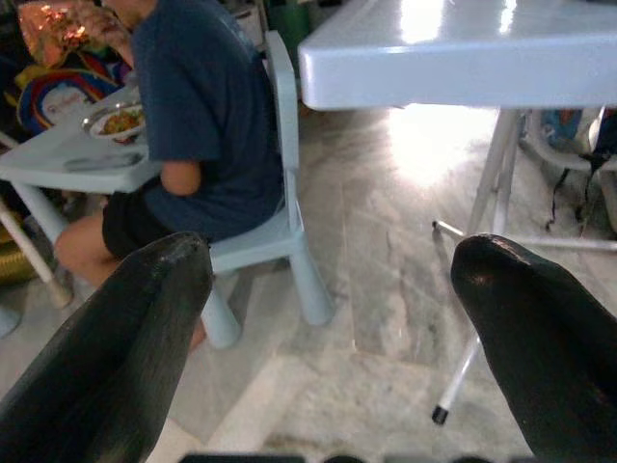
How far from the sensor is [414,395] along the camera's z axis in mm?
837

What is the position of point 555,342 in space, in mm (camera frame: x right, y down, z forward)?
(41, 19, 66)

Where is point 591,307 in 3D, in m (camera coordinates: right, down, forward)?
(0.047, 0.013, 0.066)

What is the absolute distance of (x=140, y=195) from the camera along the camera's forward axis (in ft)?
2.705

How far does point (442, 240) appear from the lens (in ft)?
3.804

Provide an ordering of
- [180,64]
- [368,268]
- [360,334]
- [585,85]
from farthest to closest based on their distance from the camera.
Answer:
1. [368,268]
2. [360,334]
3. [180,64]
4. [585,85]

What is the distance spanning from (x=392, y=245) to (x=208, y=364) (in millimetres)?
609

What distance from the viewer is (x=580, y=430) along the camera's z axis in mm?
63

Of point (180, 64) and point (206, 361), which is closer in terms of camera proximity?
point (180, 64)

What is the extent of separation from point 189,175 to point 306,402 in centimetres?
54.5

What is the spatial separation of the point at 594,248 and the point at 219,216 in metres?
0.974

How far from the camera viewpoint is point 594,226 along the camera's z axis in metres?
1.136

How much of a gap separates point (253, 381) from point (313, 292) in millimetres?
250

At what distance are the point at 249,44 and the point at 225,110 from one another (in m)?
0.163

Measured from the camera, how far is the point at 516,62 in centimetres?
23.9

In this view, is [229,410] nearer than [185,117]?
No

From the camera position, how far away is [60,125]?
116.3 centimetres

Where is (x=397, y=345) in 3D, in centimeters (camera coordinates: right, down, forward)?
(20.2, 27.2, 92.8)

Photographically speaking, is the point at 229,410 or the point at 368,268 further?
the point at 368,268

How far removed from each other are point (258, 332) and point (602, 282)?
2.843 ft

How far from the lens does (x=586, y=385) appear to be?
60 mm

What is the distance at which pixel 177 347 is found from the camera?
8.1 cm

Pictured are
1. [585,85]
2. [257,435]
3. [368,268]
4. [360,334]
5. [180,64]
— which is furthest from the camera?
[368,268]
